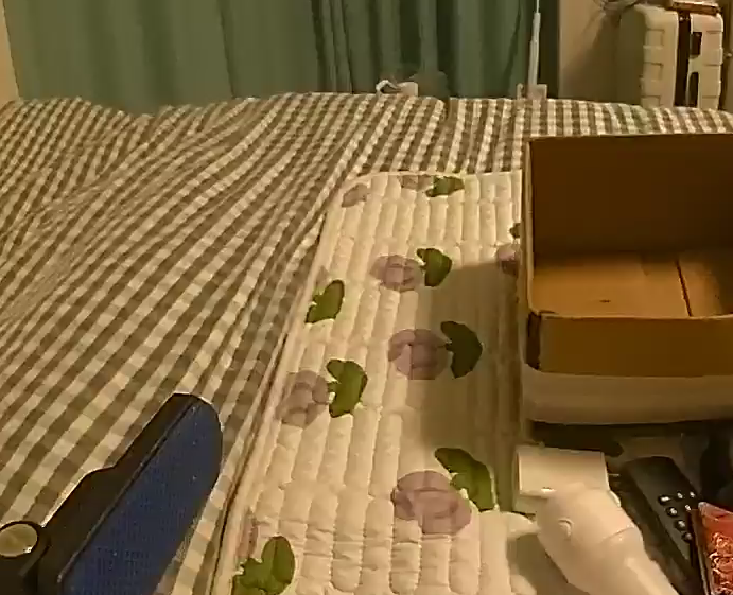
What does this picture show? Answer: It shows a bed with a checkered cover and a quilted floral mat, with an open cardboard box and several smaller items on the right and part of a black and blue gripper at the lower left.
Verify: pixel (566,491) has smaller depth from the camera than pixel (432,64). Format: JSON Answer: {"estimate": true}
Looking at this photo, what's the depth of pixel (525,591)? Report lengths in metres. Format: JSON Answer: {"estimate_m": 0.293}
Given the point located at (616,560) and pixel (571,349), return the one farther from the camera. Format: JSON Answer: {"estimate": "pixel (571,349)"}
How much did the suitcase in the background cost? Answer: I can't tell its price from the photo.
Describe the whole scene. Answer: A bed with a checkered cover fills most of the view, and a pale quilted mat with purple flowers and green leaves lies on it. An open, empty-looking cardboard box is on the right, with a white object and a black remote-like item with buttons below it. Green curtains hang in the background, and a pale suitcase stands at the upper right.
